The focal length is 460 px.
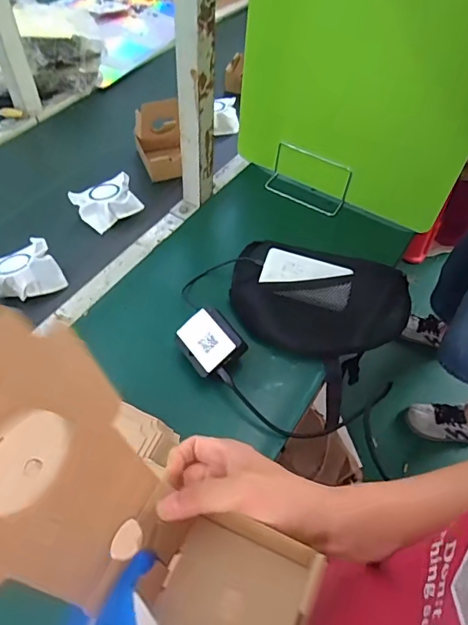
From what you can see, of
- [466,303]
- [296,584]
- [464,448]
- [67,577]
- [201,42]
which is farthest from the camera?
[464,448]

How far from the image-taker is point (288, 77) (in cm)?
61.4

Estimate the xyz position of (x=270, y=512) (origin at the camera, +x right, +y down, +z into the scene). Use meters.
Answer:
(0.025, 0.137, 0.326)

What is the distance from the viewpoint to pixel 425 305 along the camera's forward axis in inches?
66.63

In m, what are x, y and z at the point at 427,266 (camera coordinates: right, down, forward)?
(0.728, -0.176, 1.716)

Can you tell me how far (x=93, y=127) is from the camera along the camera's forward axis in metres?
1.089

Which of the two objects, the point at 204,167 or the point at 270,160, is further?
the point at 270,160

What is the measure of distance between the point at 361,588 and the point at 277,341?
36.8 cm

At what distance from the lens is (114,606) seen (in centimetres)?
31.7

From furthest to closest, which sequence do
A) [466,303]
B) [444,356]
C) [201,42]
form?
[444,356], [466,303], [201,42]

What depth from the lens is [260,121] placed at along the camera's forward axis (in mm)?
766

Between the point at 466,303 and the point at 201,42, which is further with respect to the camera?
the point at 466,303

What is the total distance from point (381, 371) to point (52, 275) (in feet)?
3.832

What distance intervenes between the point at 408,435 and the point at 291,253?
35.98 inches

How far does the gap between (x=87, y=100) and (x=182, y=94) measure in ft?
1.691

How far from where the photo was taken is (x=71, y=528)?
284 millimetres

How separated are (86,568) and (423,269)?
165.2 centimetres

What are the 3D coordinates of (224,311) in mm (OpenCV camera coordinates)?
(-13, -3, 709)

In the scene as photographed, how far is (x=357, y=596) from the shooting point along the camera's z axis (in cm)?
33.9

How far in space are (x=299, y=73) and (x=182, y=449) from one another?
487 millimetres

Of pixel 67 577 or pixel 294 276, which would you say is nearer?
pixel 67 577

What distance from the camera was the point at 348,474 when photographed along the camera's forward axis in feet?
4.187

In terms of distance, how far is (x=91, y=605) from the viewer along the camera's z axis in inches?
12.30
